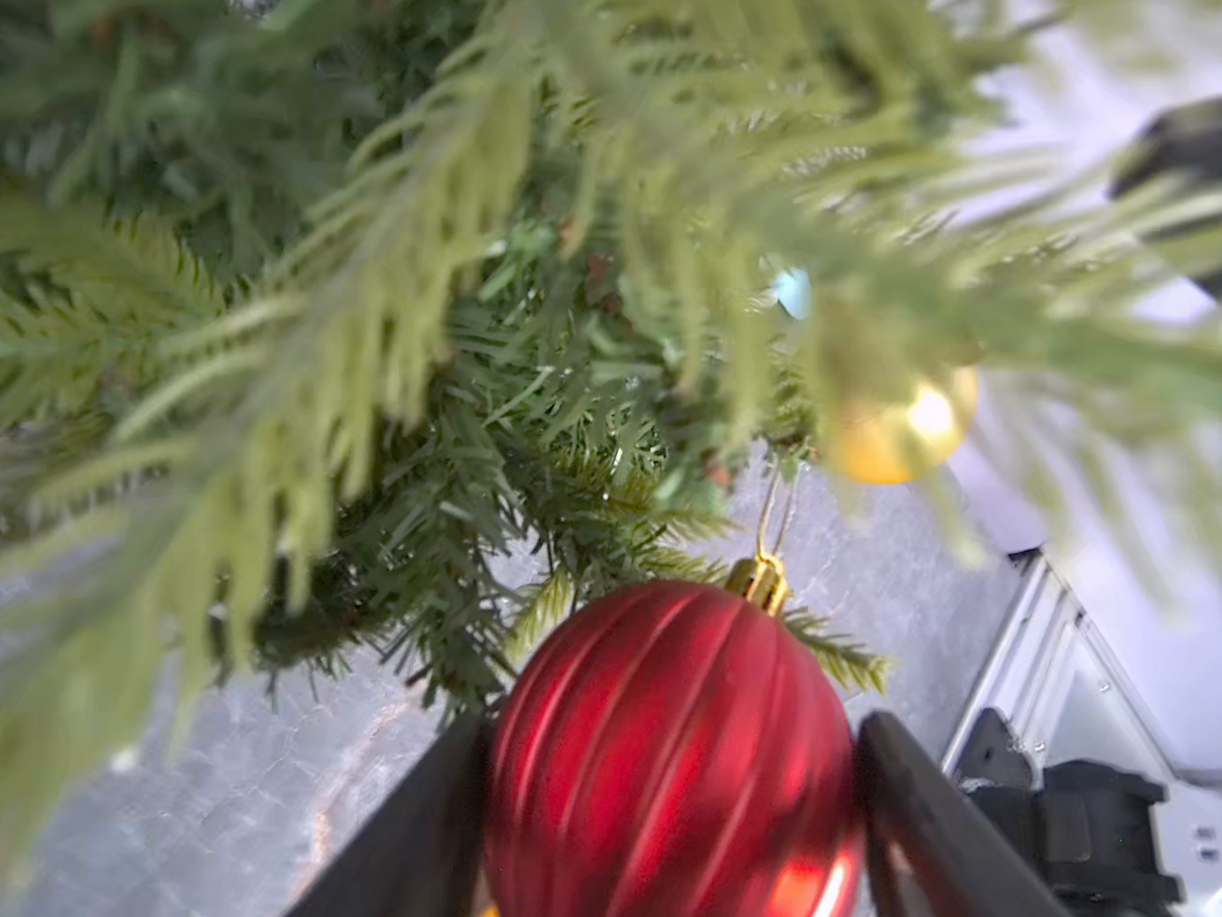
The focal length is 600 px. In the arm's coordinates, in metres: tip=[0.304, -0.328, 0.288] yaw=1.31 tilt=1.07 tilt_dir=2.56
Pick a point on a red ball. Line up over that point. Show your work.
Red ball: pixel (665, 762)
Spot straight below the gripper: (660, 751)
Offset right in the image ≈ -0.012 m
Offset up in the image ≈ -0.002 m
Image right, in the arm's axes = (cos(yaw), sin(yaw)) = (cos(1.31), sin(1.31)) = (0.258, 0.966)
Image up, in the arm's axes = (-sin(yaw), cos(yaw)) = (-0.966, 0.258)
Move = offset right × image right + offset up × image up = -0.012 × (0.258, 0.966) + (-0.002) × (-0.966, 0.258) = (-0.001, -0.012) m
New position = tip + move = (0.304, -0.328) + (-0.001, -0.012) = (0.303, -0.340) m
Distance to move = √((-0.001)² + (-0.012)²) = 0.012 m
Lined up before the move (within 0.02 m)? 0.012 < 0.02, so yes
